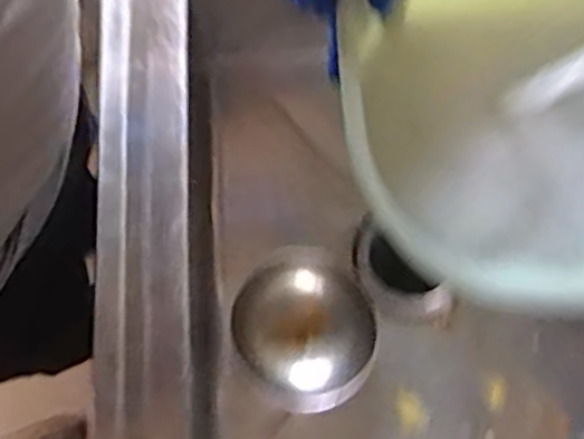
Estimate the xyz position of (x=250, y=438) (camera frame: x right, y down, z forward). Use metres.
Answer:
(-0.039, 0.202, 0.719)

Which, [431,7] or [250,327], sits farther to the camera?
[250,327]

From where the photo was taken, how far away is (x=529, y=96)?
1.606 feet

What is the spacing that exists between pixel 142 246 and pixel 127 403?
0.114 m

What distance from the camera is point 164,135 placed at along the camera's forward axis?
0.600 meters

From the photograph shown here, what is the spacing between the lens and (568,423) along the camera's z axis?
72.7 centimetres

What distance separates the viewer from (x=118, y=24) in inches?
24.27

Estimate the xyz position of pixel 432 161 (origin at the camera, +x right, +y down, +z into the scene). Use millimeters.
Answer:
(92, -39, 508)

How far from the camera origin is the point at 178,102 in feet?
2.003

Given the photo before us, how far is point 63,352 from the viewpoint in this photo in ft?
2.980

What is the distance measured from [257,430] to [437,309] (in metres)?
0.204

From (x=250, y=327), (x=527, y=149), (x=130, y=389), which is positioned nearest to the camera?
(x=527, y=149)

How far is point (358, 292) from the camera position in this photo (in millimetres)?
727

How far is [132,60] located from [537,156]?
0.320 m

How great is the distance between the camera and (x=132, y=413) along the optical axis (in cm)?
54.6

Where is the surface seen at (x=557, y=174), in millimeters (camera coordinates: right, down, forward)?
(168, -29, 496)

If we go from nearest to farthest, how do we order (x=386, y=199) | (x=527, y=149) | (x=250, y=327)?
(x=386, y=199) → (x=527, y=149) → (x=250, y=327)

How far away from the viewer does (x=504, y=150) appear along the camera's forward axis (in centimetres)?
49.5

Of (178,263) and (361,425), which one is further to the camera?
(361,425)

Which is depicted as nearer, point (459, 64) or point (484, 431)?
point (459, 64)

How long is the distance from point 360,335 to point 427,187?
0.809 feet

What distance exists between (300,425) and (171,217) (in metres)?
0.265

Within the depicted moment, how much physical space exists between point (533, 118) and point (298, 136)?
13.84 inches
